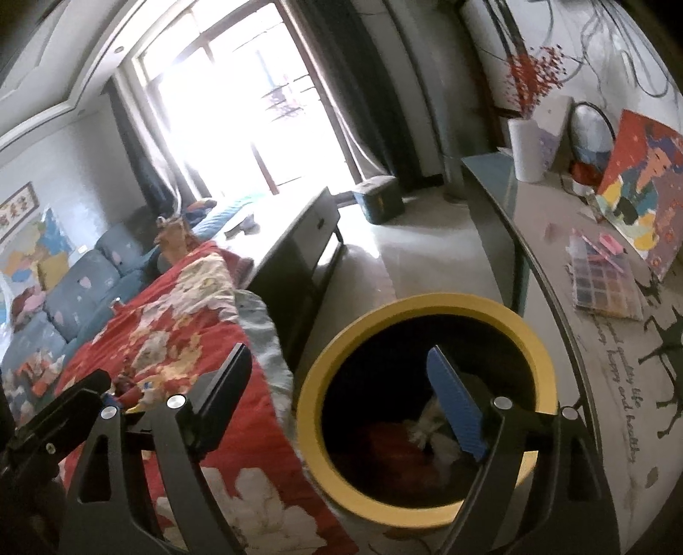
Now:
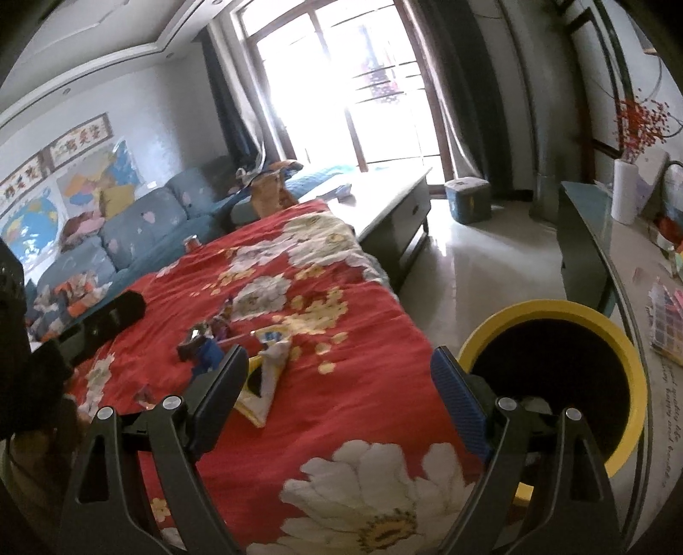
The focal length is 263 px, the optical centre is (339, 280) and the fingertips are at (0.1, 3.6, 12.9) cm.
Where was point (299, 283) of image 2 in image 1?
[174, 334]
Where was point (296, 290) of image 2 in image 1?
[172, 341]
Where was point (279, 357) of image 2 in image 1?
[153, 403]
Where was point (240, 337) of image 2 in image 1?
[132, 390]
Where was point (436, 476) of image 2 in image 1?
[249, 497]
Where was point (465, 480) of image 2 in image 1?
[285, 503]
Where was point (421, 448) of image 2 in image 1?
[233, 472]
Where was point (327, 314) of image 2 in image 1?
[190, 358]
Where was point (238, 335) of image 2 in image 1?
[131, 388]
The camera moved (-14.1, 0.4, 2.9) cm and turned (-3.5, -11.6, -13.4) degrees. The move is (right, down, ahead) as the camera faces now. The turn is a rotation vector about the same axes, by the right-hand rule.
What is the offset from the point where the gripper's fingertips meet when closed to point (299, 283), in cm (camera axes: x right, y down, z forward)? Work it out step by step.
Same point in image 1: (174, 334)
Lens distortion: too large to triangulate
Depth by eye ~ 37.6 cm
Right of the camera = (x - centre x) * depth / focal length = (299 - 339) * 37.6 / 263 = -5.7 cm
Down from the camera = (y - centre y) * depth / focal length = (283 - 280) * 37.6 / 263 = 0.4 cm
From the fingertips = (right, down, depth) - fingertips = (-5.7, 0.4, 37.6) - (0.1, 3.6, 12.9) = (-5.8, -3.2, 24.7) cm
Between the fingers? no
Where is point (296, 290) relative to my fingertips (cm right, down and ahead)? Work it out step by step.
Same point in image 1: (172, 341)
Lens distortion: too large to triangulate
Depth by eye ~ 36.8 cm
Right of the camera = (x - centre x) * depth / focal length = (296 - 339) * 36.8 / 263 = -6.0 cm
Down from the camera = (y - centre y) * depth / focal length = (290 - 280) * 36.8 / 263 = 1.4 cm
From the fingertips = (right, down, depth) - fingertips = (-6.0, 1.4, 36.8) - (0.1, 3.6, 12.9) = (-6.1, -2.2, 23.9) cm
Between the fingers? no
